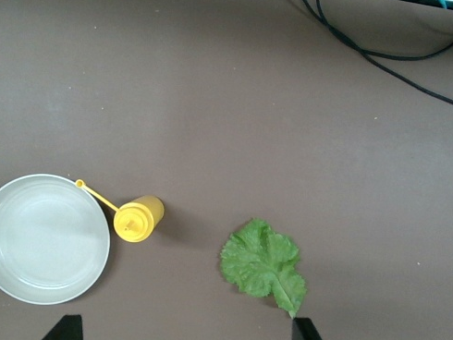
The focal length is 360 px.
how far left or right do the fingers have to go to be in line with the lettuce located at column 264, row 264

right 9.5 centimeters

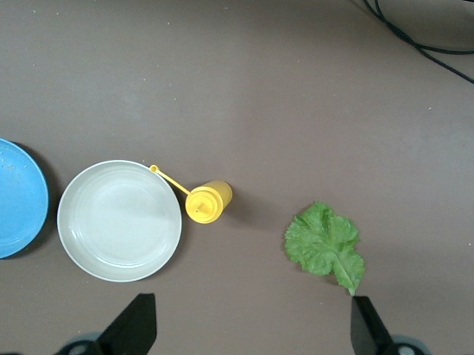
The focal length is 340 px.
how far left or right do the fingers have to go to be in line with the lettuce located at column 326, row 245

right 9.6 centimeters

